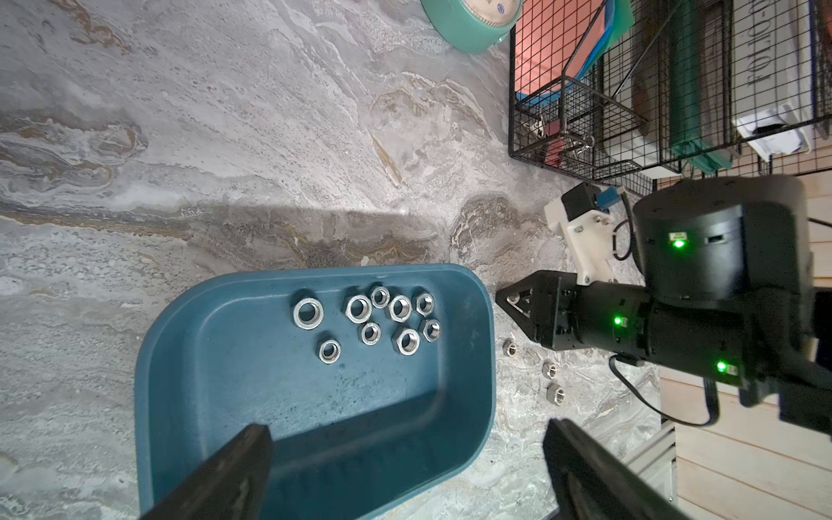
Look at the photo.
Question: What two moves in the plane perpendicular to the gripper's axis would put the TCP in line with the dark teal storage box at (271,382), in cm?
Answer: Shift 10.7 cm left and 9.1 cm down.

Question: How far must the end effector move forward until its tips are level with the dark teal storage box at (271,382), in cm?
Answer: 10.2 cm in the pointing direction.

